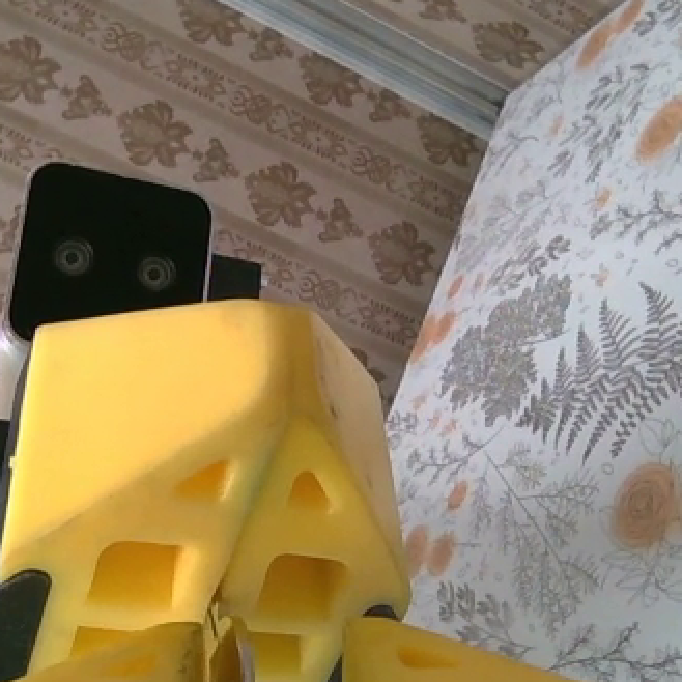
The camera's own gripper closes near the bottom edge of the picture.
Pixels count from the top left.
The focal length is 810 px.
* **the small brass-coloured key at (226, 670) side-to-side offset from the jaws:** left by 0.6 centimeters
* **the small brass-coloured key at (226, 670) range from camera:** 9.4 centimeters
